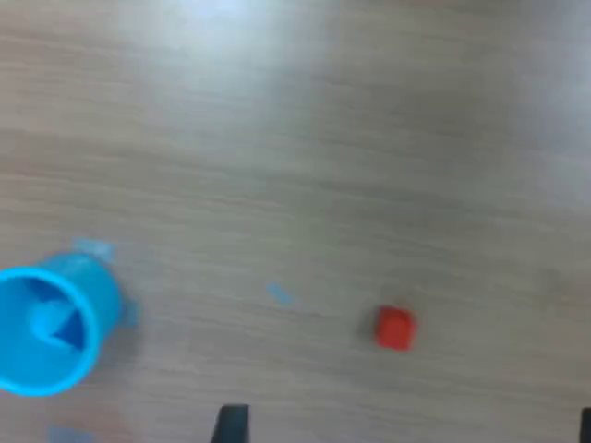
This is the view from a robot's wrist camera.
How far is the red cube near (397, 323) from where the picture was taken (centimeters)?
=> 44.5 centimeters
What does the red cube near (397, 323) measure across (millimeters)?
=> 33 millimeters
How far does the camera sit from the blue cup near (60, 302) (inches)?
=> 18.6 inches
